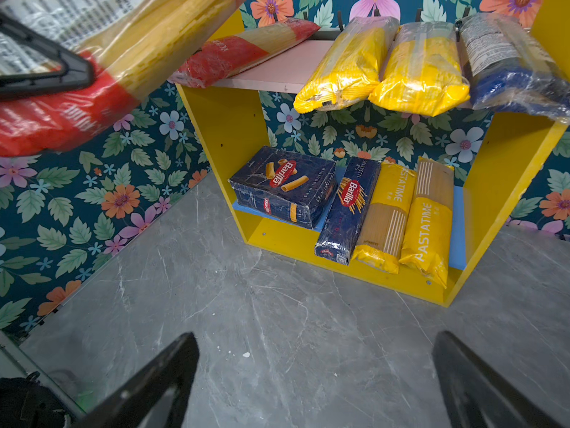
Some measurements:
Operator: To grasp the yellow-ended bag at (425, 250), what opening width is needed? Reply in plain English.
Robot: That'd be about 7.4 cm.
Operator: how far apart the yellow-ended bag at (425, 250) and the yellow bag at (423, 86)
Reply in plain English.
Robot: roughly 24.5 cm
Operator: Could you check which is nearer to the camera, the yellow-ended bag at (425, 250) or the yellow bag at (423, 86)? Reply in plain English.
Robot: The yellow bag.
